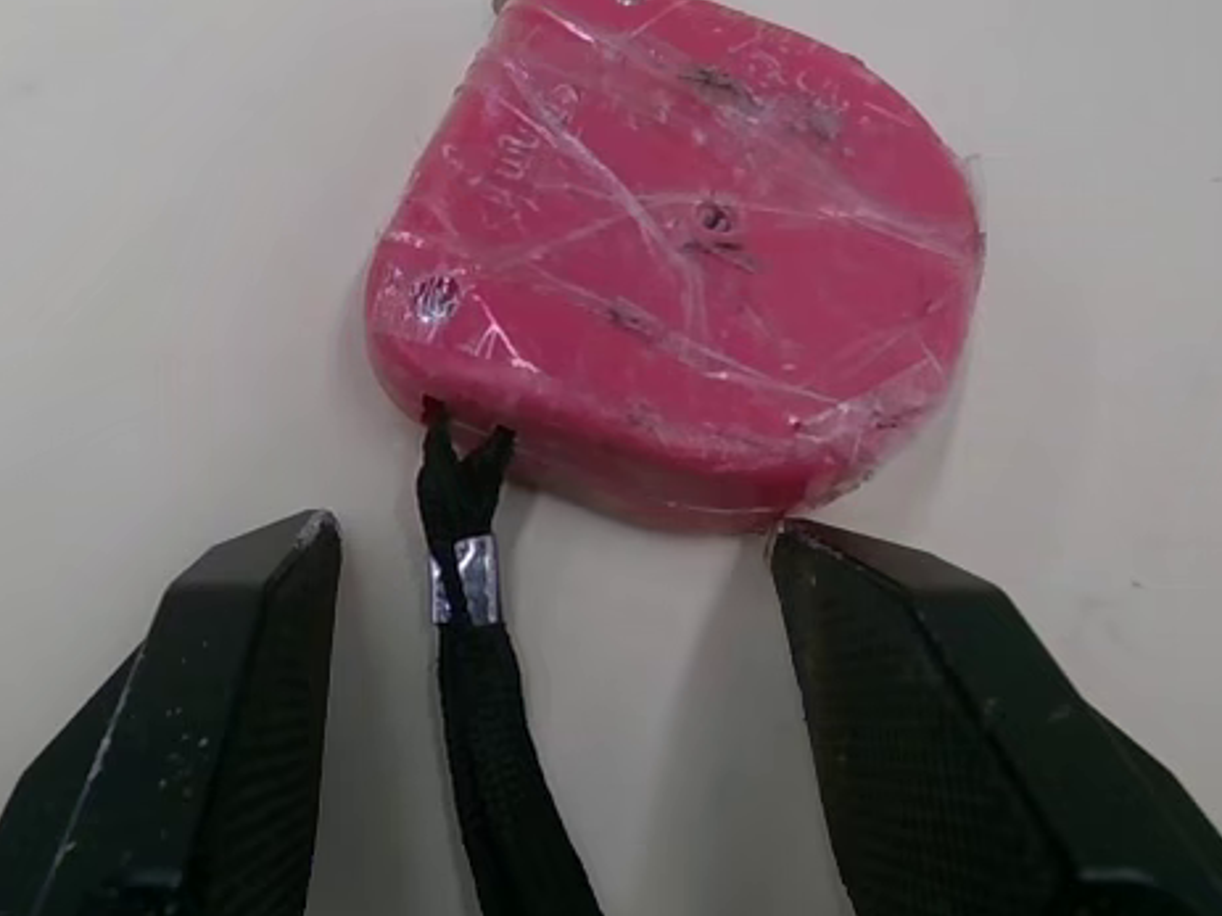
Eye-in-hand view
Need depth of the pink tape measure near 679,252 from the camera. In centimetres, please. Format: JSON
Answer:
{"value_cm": 10.4}
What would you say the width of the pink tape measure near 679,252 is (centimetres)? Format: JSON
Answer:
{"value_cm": 5.7}
